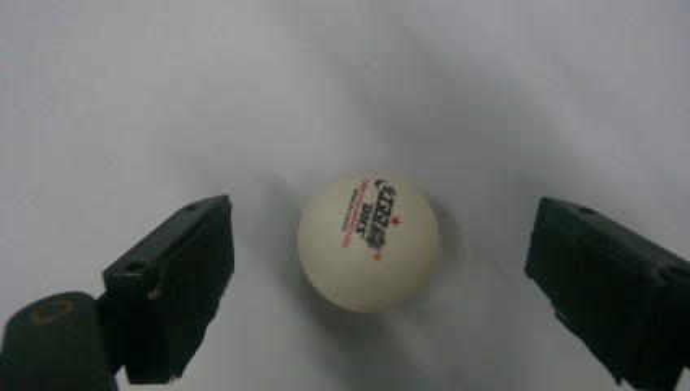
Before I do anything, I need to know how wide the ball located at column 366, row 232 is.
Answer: 4 cm
